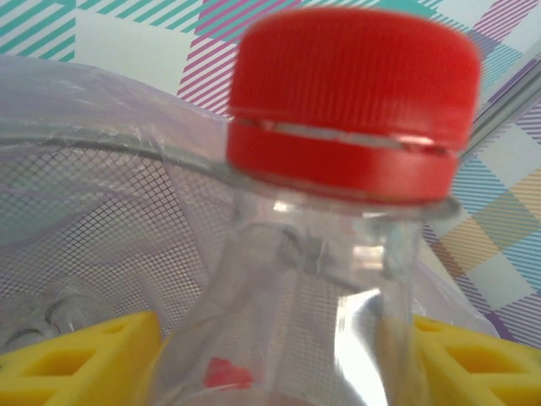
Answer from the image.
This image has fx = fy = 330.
Camera-to-point at column 473, row 21 range?
a) 746 mm
b) 1360 mm
c) 409 mm
Answer:
c)
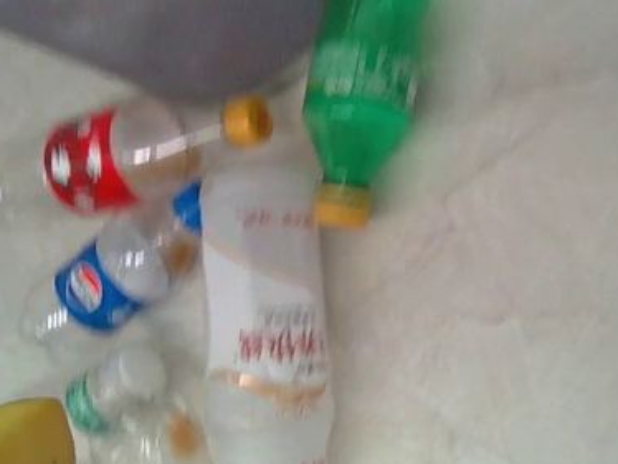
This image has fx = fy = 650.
Camera-to-point at column 109, row 403 range?
a) 38 mm
b) 83 mm
c) 402 mm
d) 183 mm
Answer:
c)
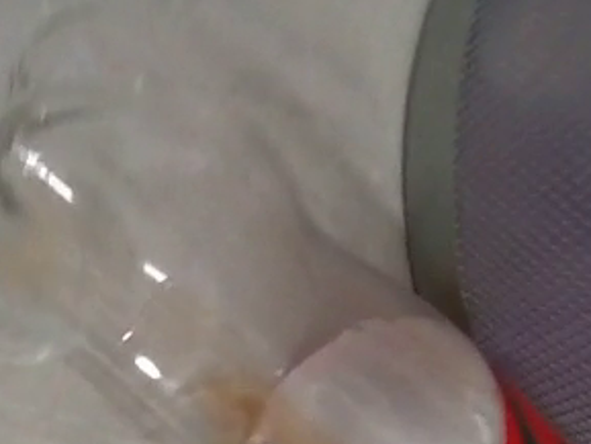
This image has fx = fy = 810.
Camera-to-point at column 522, row 422 range?
a) 315 mm
b) 161 mm
c) 83 mm
d) 616 mm
Answer:
b)
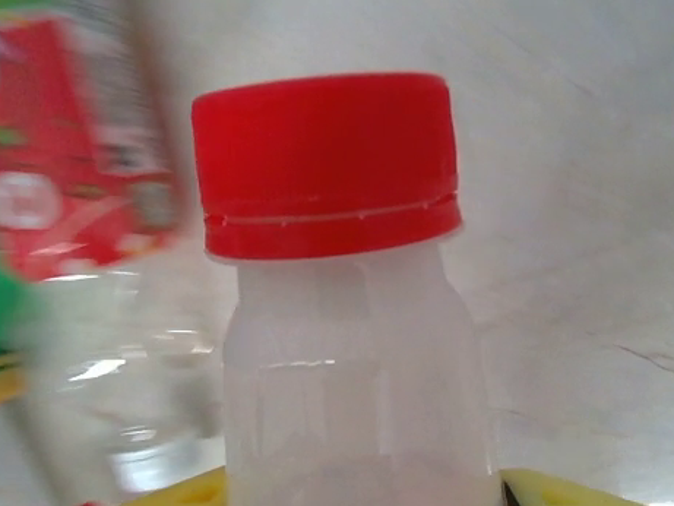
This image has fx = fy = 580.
Camera-to-point at column 54, row 484 range?
a) 47 mm
b) 293 mm
c) 86 mm
d) 159 mm
Answer:
b)
